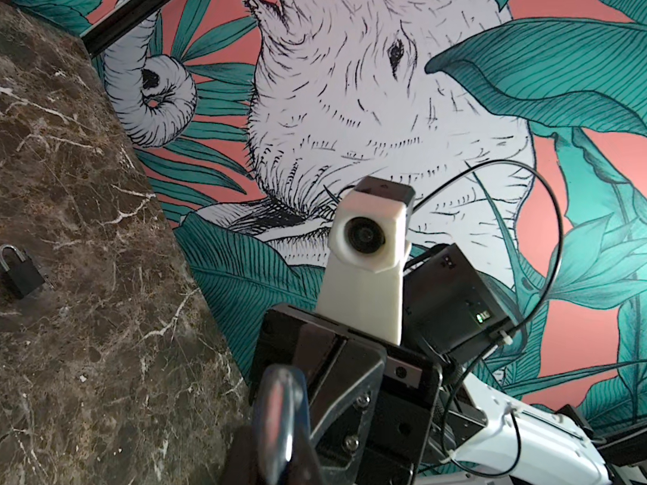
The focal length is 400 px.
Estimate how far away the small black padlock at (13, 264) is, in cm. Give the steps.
True size ≈ 5.3 cm
Edge pixels: (1, 245), (32, 292)
Size in pixels = √((32 - 1)² + (292 - 245)²) = 56 px
Depth = focal length × true size / size in pixels = 400 × 5.3 / 56 = 37.9 cm
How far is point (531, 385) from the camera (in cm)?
68.9
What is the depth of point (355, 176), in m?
0.71
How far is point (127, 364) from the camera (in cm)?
47.7
